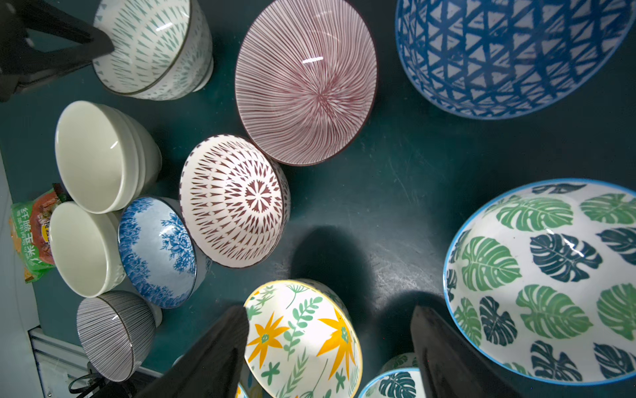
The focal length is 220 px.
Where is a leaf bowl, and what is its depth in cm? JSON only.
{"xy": [551, 275], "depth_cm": 17.8}
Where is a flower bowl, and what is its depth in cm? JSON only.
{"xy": [302, 337], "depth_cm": 25.0}
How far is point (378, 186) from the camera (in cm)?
21.9
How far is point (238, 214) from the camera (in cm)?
24.4
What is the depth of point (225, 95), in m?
0.259
